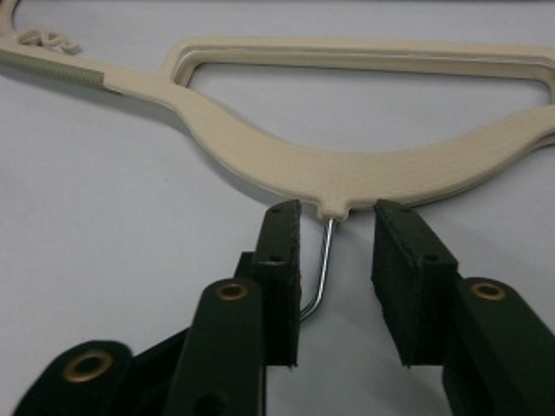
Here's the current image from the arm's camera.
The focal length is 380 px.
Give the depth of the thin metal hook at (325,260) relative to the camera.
0.115m

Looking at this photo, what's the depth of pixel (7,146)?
0.166m

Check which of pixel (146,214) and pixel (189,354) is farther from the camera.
pixel (146,214)

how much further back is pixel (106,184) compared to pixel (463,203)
0.031m

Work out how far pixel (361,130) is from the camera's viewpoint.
0.137m

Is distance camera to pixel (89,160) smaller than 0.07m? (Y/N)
N

